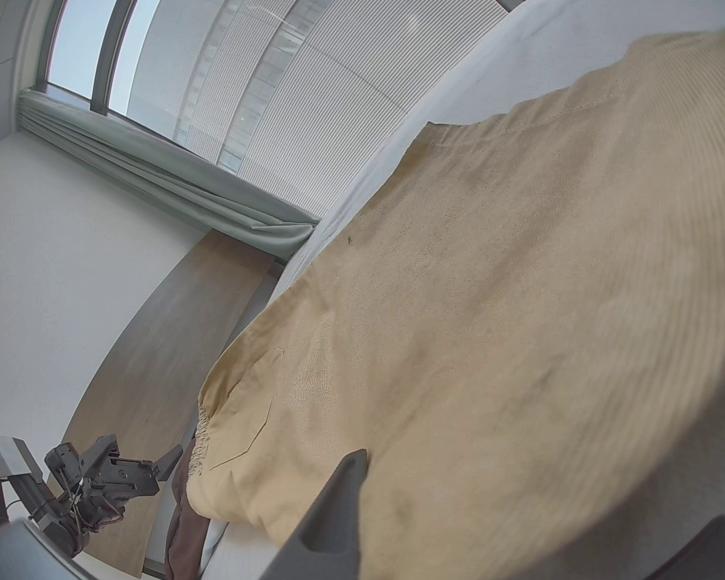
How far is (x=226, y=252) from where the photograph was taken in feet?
3.959

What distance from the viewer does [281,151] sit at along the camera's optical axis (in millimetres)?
1120

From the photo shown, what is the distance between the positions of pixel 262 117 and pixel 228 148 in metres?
0.249

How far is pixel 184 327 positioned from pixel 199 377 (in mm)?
224

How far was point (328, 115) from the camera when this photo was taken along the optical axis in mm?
984

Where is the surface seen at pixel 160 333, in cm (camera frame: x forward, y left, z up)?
(82.0, 78.5, -14.5)

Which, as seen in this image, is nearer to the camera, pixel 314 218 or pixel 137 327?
pixel 137 327

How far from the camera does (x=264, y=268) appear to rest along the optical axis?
1282mm

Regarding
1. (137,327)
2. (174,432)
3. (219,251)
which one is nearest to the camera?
(174,432)

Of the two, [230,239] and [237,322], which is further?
[230,239]

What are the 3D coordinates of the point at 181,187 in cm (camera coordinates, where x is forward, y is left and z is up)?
(103.3, 85.8, 50.8)

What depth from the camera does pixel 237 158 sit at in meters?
1.154

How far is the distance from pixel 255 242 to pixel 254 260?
0.135 m

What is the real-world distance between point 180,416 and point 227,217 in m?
0.891

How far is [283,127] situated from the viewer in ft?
3.417

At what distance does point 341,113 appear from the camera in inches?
38.30

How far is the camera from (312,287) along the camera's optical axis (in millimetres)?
255

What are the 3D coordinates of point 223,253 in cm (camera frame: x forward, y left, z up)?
(119.5, 69.6, 19.5)

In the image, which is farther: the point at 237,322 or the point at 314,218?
the point at 314,218

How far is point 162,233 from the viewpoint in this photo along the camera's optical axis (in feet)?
3.543

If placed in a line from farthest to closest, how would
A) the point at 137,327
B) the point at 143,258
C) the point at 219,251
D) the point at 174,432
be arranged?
the point at 219,251
the point at 143,258
the point at 137,327
the point at 174,432

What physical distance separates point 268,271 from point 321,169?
0.576m

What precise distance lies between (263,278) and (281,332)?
1.071 m
